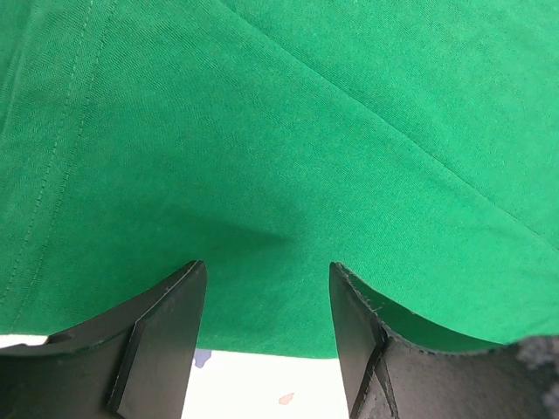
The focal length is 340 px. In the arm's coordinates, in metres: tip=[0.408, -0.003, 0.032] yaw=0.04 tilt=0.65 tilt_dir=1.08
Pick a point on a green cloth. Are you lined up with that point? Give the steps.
Green cloth: at (266, 140)
Spot straight below the gripper: (254, 253)
Offset right in the image ≈ 0.006 m
Offset up in the image ≈ 0.053 m
Image right, in the arm's axes = (cos(yaw), sin(yaw)) = (cos(0.04), sin(0.04)) = (0.999, 0.040)
Image up, in the arm's axes = (-sin(yaw), cos(yaw)) = (-0.040, 0.999)
Move = offset right × image right + offset up × image up = 0.006 × (0.999, 0.040) + 0.053 × (-0.040, 0.999) = (0.004, 0.053) m
Goal = tip + move = (0.408, -0.003) + (0.004, 0.053) = (0.412, 0.050) m
Distance to move = √(0.004² + 0.053²) = 0.053 m
Lined up (within 0.02 m)? 0.053 ≥ 0.02, so no
